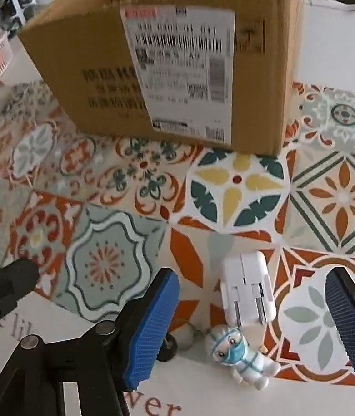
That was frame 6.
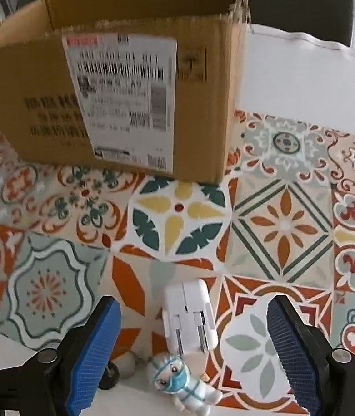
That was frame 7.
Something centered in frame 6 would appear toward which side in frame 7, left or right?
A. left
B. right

A

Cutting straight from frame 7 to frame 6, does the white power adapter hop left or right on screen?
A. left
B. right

B

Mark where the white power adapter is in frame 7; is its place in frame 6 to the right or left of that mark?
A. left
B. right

B

